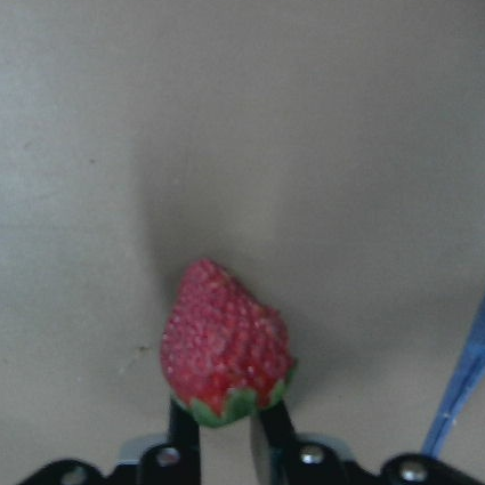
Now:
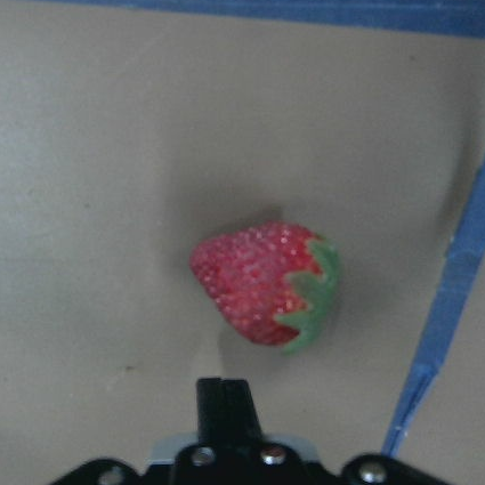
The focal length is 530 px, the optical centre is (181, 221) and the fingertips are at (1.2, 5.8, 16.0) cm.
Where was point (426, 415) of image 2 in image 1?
[478, 402]
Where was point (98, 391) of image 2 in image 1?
[110, 375]
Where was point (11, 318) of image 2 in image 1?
[10, 293]
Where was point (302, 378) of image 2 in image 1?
[340, 362]
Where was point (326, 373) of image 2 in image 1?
[367, 356]
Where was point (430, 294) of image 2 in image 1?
out of view
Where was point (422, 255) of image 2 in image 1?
[483, 217]
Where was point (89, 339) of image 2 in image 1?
[98, 317]
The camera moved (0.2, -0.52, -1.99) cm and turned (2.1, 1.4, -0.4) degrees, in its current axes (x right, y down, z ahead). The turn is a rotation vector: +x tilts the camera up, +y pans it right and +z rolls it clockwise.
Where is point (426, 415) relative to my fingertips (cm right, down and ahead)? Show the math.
Same point in image 1: (478, 402)
Lens distortion: small
Corrected for the turn = (478, 402) rotated by (-2.1, -1.4, 0.4) degrees = (464, 423)
Shift in x = 464 − 426 = 38 px
Pixels from centre = 464 − 181 = 283 px
Depth = (focal length × move right − pixels from centre × move ahead) ÷ shift = (530 × 0.2 − 283 × (-1.99)) ÷ 38 = (106 − (-563.17)) ÷ 38 = 669.17 ÷ 38 = 17.6 cm
Right of the camera = (x − centre x) × depth ÷ focal length = (426 − 181) × 17.6 ÷ 530 = 8.1 cm
Down from the camera = (y − centre y) × depth ÷ focal length = (415 − 221) × 17.6 ÷ 530 = 6.4 cm
Offset = (right, down, depth) − fingertips = (8.1, 6.4, 17.6) − (1.2, 5.8, 16.0) = (6.9, 0.6, 1.6) cm
Between the fingers? no
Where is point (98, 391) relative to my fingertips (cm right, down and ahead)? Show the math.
Same point in image 1: (110, 375)
Lens distortion: small
Corrected for the turn = (110, 375) rotated by (-2.1, -1.4, 0.4) degrees = (95, 396)
Shift in y = 396 − 391 = 5 px, too small to triangulate
Depth ≈ 16.6 cm
Right of the camera = (x − centre x) × depth ÷ focal length = (98 − 181) × 16.6 ÷ 530 = -2.6 cm
Down from the camera = (y − centre y) × depth ÷ focal length = (391 − 221) × 16.6 ÷ 530 = 5.3 cm
Offset = (right, down, depth) − fingertips = (-2.6, 5.3, 16.6) − (1.2, 5.8, 16.0) = (-3.8, -0.5, 0.6) cm
Between the fingers? maybe
